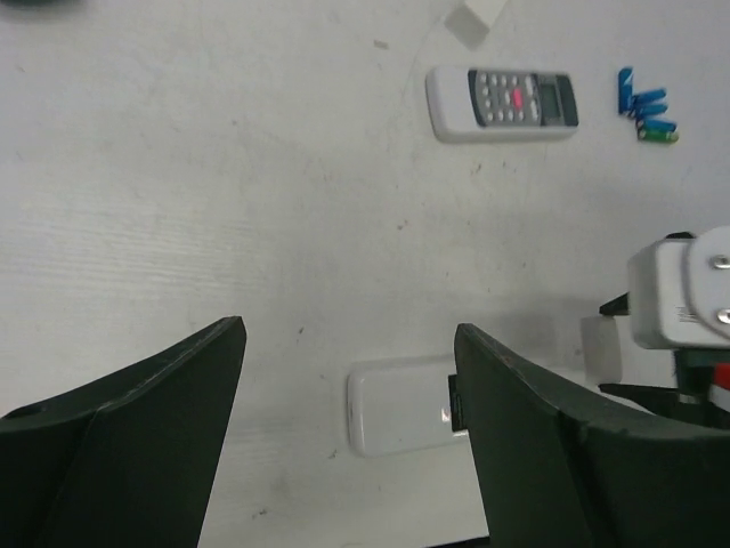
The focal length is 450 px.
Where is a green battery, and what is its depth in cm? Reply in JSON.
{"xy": [653, 136], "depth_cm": 40.6}
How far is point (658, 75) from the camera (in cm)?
42.6
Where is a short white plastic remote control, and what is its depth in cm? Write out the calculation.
Position in the image: (477, 105)
Endpoints: (501, 70), (501, 140)
Size in pixels = 140 - 70 = 70 px
True size ≈ 5.3 cm
Depth = focal length × true size / size in pixels = 450 × 5.3 / 70 = 34.1 cm
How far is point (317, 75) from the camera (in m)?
0.297
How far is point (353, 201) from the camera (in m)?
0.298
